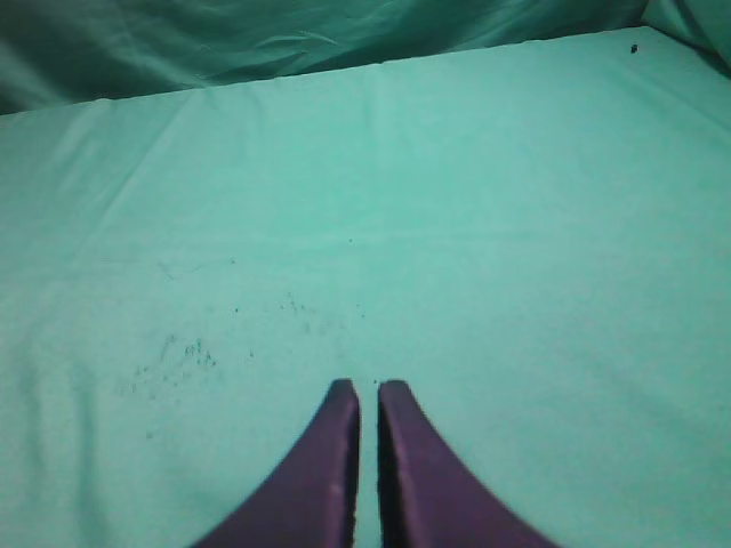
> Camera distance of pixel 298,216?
435 millimeters
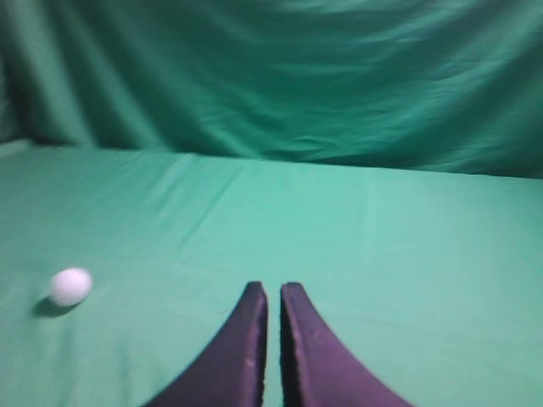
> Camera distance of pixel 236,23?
720 millimeters
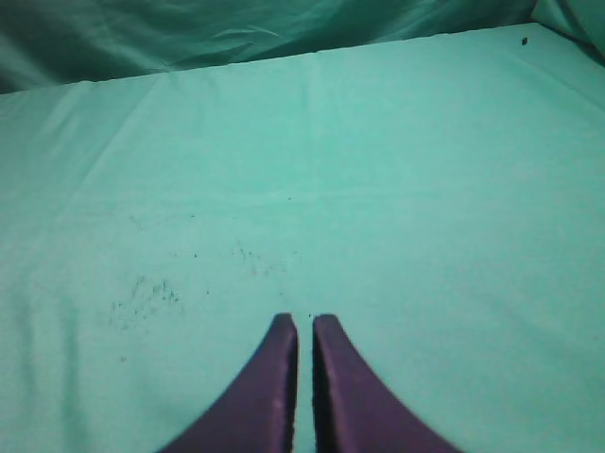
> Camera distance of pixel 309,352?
274 millimeters
